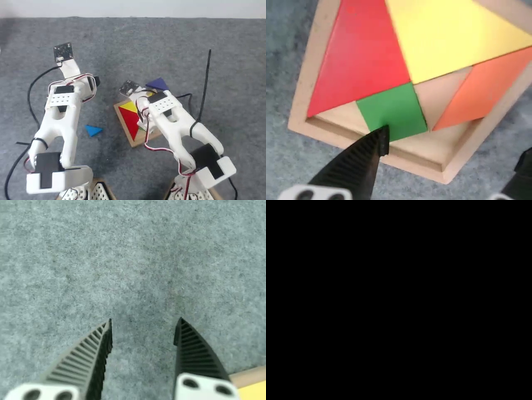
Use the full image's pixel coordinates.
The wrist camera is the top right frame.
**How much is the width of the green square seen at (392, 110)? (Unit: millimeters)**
37 millimeters

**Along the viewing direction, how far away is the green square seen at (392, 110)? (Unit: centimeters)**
12.0 centimeters

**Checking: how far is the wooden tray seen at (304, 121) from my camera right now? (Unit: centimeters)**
12.3 centimeters

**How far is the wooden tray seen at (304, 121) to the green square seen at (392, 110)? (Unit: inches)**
2.3 inches

